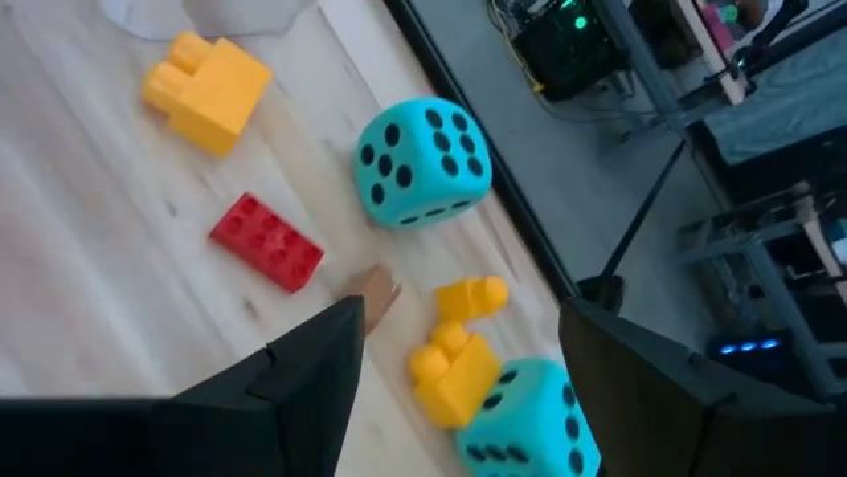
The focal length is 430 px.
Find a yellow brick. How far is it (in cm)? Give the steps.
Pixel: (454, 382)
Endpoints: (426, 410), (476, 335)
Size in pixels = √((476 − 426)² + (410 − 335)²) = 90 px
Physical size ≈ 6.8 cm
Depth = focal length × physical size ÷ size in pixels = 430 × 6.8 ÷ 90 = 32.5 cm
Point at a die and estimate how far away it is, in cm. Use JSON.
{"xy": [421, 160], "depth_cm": 30.2}
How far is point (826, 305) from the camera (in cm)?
286.6
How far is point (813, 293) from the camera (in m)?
2.85
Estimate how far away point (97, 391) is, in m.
0.21
